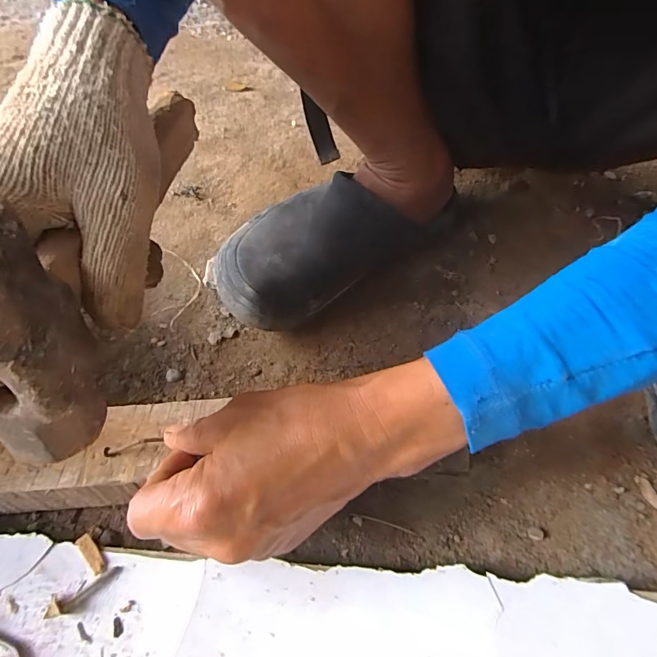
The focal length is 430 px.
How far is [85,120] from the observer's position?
0.185 meters

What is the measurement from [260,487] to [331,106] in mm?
244

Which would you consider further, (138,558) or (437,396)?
(138,558)

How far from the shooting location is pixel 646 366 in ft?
0.595

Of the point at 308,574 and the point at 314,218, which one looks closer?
the point at 308,574

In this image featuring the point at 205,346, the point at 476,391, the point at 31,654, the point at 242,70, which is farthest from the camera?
the point at 242,70

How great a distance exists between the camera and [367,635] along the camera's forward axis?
0.229 metres

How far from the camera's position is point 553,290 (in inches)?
8.29

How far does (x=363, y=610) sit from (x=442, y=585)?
0.152 ft

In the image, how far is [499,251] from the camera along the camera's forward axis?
444 mm

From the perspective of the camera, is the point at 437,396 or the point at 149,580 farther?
the point at 149,580

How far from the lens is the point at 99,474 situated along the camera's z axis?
0.255 meters

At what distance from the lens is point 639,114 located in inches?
11.07

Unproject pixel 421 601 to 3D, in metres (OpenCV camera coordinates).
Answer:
(0.052, 0.152, 0.236)

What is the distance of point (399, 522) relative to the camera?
0.273m

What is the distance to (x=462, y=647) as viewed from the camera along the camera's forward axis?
224 millimetres

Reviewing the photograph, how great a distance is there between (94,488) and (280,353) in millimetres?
159

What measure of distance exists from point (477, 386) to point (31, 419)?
185 millimetres

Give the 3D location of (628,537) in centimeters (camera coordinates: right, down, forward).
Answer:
(18.8, 13.1, 26.7)

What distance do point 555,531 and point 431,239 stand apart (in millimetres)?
281

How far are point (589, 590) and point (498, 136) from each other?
0.313 meters

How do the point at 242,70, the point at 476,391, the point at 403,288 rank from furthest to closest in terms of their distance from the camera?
the point at 242,70
the point at 403,288
the point at 476,391

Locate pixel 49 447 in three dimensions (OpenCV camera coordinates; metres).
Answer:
(-0.122, 0.052, 0.185)
